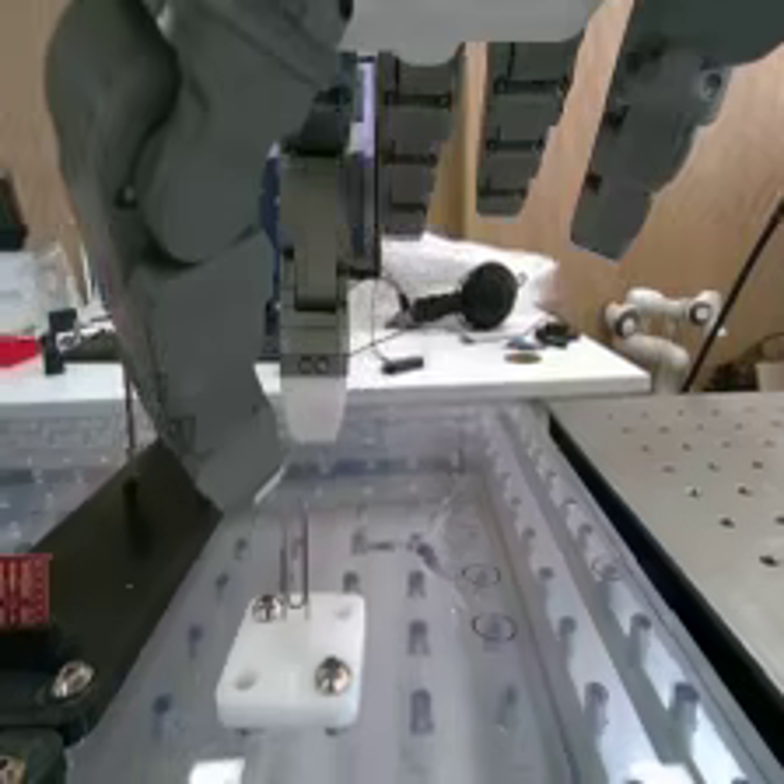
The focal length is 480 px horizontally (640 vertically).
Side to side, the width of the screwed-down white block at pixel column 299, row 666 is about 1.5 in.
